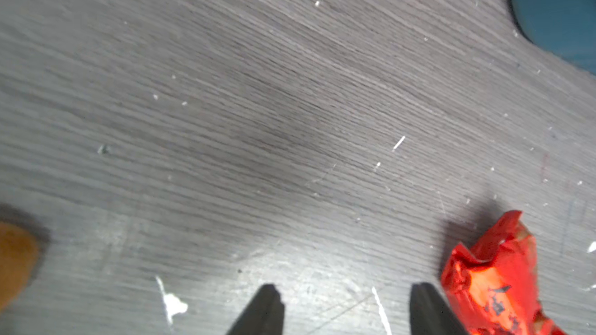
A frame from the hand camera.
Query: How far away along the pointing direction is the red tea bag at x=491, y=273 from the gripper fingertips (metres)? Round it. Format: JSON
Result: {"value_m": 0.05}
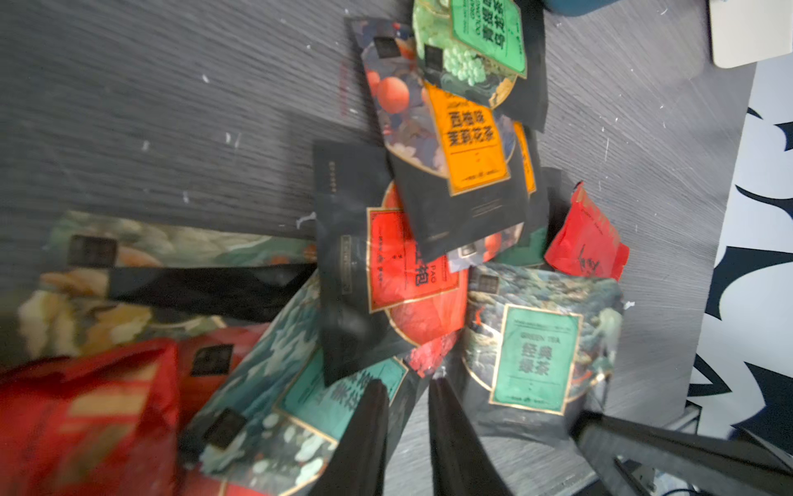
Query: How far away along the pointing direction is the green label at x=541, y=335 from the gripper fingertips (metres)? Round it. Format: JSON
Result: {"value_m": 0.03}
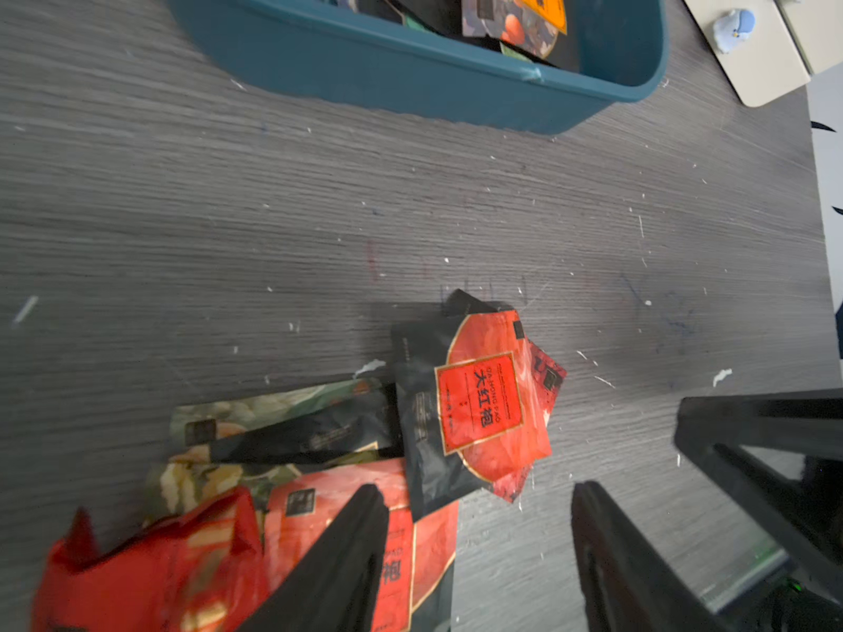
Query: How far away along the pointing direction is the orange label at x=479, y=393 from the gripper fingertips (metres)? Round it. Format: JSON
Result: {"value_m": 0.08}
